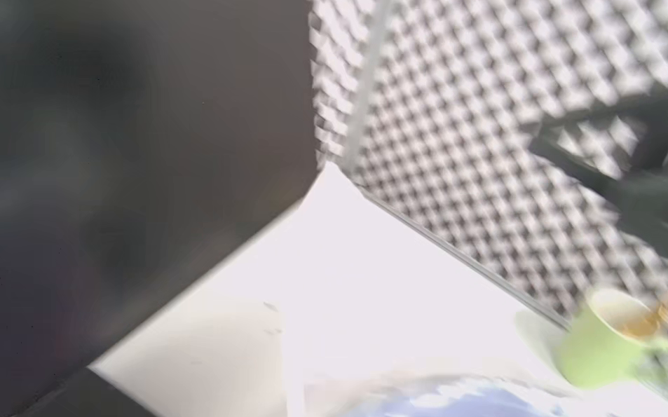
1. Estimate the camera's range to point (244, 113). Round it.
0.31 metres
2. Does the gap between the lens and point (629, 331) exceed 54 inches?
no
